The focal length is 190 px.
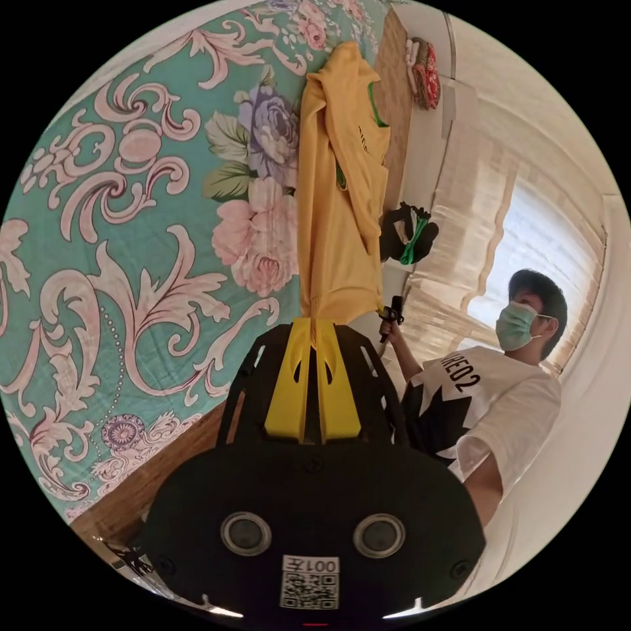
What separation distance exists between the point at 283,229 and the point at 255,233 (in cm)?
4.5

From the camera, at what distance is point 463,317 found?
1.18 meters

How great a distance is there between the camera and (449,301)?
1186 millimetres

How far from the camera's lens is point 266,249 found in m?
0.19

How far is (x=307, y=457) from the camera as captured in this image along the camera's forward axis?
4.7cm

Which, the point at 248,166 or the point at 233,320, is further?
the point at 233,320

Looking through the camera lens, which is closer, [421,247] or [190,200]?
[190,200]

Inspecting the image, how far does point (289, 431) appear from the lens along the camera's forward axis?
60mm

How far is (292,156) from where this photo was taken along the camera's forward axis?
16.1 centimetres

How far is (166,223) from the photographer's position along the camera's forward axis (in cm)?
9.0

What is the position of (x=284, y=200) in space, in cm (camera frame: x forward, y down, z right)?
(18.3, -12.9, -3.4)

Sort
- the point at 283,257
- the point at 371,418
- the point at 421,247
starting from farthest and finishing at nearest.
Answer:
1. the point at 421,247
2. the point at 283,257
3. the point at 371,418

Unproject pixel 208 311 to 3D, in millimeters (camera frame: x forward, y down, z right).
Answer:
(144, -4, -92)

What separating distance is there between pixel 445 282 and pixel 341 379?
4.722 ft

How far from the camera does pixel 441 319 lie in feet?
4.17

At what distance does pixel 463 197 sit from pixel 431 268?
565 mm

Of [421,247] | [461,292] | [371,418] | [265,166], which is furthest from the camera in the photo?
[461,292]

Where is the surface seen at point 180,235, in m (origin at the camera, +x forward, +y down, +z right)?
(0.103, -0.057, -0.095)

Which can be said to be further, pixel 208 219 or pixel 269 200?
pixel 269 200

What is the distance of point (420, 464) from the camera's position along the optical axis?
42 millimetres

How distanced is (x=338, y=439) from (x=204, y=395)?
0.538ft

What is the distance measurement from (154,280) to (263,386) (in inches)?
4.09

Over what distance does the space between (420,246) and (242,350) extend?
88.2 centimetres
